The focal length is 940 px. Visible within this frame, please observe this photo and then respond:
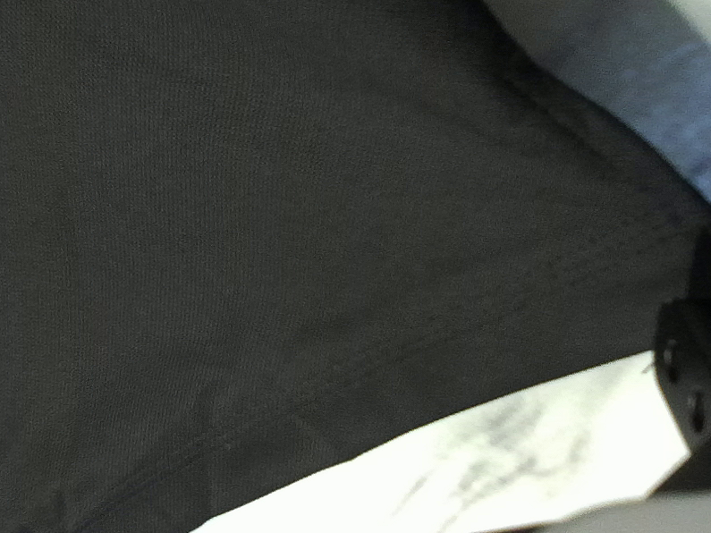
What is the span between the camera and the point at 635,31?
8.01 inches

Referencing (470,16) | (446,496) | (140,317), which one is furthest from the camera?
(446,496)

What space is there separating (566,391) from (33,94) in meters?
0.15

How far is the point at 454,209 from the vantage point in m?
0.21

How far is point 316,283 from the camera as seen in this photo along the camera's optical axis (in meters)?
0.22

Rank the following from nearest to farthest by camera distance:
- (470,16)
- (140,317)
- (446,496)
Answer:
1. (470,16)
2. (140,317)
3. (446,496)

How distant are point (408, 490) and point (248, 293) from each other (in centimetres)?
7.6

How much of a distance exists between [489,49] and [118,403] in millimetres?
126

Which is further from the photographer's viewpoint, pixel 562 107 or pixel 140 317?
pixel 140 317

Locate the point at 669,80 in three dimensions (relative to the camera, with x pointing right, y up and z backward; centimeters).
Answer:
(6.9, 4.1, -20.8)

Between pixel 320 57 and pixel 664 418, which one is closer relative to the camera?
pixel 320 57

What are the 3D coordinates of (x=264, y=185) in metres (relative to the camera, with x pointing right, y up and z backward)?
(-0.021, 0.018, -0.213)

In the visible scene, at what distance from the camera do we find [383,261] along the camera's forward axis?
8.41 inches

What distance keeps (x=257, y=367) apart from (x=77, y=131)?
6.9cm

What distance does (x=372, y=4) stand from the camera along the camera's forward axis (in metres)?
0.20

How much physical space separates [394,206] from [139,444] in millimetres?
93

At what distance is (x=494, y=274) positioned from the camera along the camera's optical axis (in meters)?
0.21

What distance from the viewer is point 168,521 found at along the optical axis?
0.24m

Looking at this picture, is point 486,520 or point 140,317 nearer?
point 140,317

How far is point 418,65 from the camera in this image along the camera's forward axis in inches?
7.91

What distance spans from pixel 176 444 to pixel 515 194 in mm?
107

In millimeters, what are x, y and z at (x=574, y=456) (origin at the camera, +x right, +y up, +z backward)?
(59, -51, -252)

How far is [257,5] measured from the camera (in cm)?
19.8
